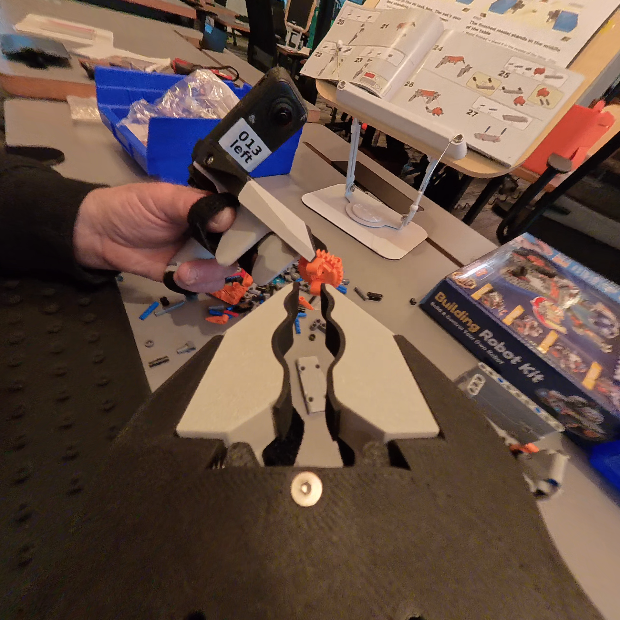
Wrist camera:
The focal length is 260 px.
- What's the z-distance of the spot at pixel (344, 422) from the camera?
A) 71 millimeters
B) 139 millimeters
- A
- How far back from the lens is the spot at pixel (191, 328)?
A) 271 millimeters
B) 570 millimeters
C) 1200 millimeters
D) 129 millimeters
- A
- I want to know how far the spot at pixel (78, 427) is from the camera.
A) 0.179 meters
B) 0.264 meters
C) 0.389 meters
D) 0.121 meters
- A
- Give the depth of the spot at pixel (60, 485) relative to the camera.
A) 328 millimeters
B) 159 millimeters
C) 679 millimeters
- B
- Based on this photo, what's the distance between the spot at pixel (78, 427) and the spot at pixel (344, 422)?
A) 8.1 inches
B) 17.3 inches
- A
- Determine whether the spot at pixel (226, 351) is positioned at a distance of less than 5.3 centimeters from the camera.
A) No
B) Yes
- A
